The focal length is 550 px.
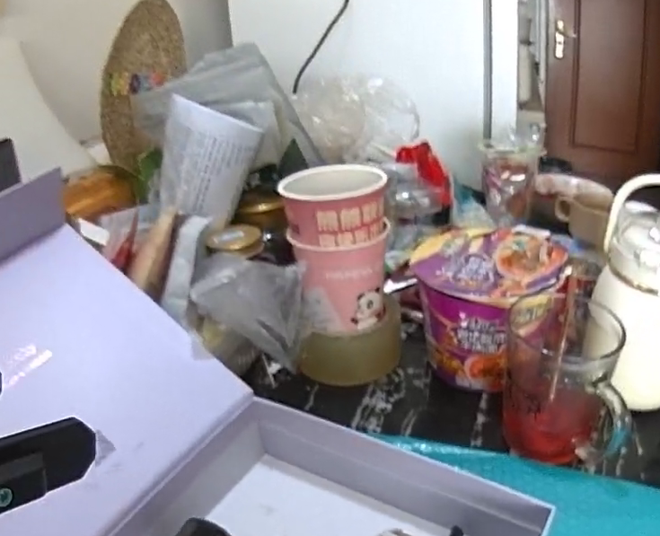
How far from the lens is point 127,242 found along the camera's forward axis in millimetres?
468

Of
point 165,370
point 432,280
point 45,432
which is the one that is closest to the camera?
point 45,432

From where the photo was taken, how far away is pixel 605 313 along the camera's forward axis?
366mm

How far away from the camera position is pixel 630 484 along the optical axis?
1.069ft

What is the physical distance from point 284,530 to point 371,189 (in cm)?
25.8

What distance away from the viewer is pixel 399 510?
1.108 feet

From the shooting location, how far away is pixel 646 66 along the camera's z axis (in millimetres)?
3105

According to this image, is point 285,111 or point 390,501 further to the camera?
point 285,111

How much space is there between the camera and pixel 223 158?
1.755 ft

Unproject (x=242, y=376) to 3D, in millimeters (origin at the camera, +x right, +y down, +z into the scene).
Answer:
(-84, 101, 516)

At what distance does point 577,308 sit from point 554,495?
0.141 m

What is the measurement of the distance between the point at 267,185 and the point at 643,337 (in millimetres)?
406

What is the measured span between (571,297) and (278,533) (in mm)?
276

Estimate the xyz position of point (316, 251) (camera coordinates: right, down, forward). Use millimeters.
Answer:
(-11, -13, 442)

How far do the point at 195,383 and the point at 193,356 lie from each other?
0.022 meters

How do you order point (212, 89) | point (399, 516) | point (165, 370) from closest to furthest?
point (399, 516), point (165, 370), point (212, 89)

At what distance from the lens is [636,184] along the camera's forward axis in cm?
39.7

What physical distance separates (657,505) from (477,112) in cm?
74.7

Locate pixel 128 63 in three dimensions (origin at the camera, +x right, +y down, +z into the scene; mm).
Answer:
(-240, -259, 612)

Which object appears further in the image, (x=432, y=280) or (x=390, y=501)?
(x=432, y=280)

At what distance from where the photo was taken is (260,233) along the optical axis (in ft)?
1.784

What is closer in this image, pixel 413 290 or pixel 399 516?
pixel 399 516

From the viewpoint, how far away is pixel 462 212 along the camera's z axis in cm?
75.6
